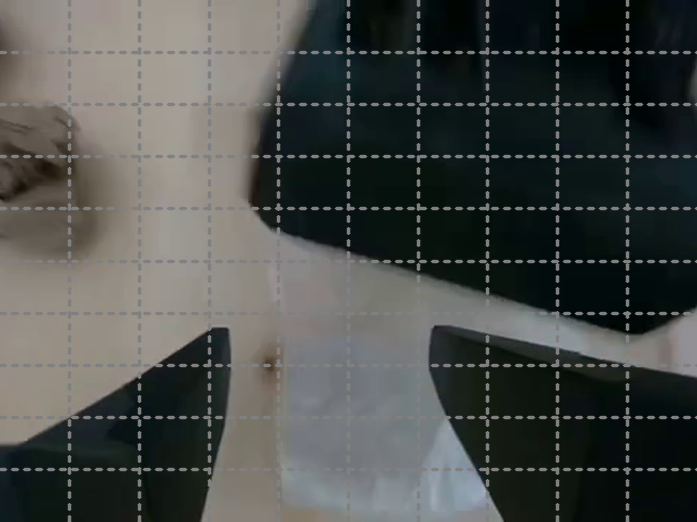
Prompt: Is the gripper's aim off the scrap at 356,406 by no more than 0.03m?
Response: No.

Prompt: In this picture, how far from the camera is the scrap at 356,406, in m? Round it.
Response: 0.17m.

